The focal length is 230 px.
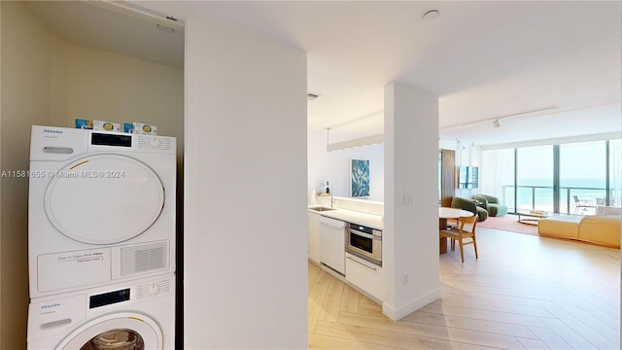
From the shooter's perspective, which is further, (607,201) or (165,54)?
(607,201)

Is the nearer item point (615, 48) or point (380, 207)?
point (615, 48)

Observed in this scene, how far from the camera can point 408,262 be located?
2445 mm

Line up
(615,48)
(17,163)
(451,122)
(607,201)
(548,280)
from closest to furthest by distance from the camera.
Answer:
1. (17,163)
2. (615,48)
3. (548,280)
4. (451,122)
5. (607,201)

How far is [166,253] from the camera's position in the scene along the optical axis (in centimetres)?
140

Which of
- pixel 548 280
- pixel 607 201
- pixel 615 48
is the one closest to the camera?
pixel 615 48

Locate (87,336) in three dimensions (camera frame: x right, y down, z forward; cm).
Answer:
(-117, 85, 119)

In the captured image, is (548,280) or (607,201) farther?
(607,201)

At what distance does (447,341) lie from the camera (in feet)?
6.61

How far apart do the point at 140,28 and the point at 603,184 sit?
10.8m

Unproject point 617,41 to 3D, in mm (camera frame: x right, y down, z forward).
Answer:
(2215, -965, 1641)

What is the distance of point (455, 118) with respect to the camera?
12.8 ft

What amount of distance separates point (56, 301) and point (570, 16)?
3.28 metres

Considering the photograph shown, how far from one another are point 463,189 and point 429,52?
723 centimetres

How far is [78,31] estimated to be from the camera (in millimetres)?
1591

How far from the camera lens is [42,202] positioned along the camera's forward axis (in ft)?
3.74

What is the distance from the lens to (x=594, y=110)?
3479 millimetres

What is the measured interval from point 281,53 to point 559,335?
3.45 m

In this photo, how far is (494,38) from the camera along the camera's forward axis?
5.30 ft

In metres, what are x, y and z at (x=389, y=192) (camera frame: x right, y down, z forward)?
(0.82, 0.18, 2.39)

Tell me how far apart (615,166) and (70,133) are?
10.5m

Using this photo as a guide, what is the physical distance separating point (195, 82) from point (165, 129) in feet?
3.21

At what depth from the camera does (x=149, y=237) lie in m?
1.35
